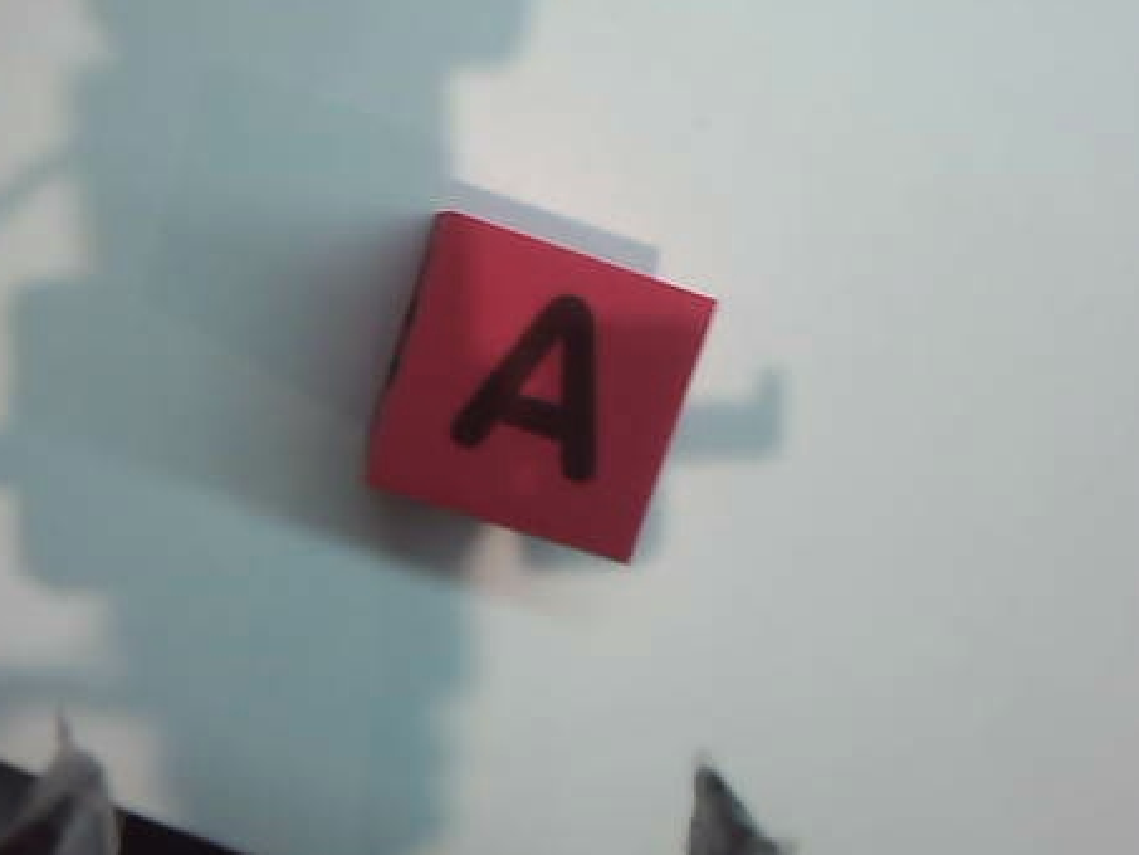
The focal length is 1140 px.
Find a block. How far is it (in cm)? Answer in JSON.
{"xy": [544, 365], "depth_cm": 20.1}
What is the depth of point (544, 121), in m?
0.248
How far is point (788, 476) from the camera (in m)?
0.262
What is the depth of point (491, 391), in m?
0.200
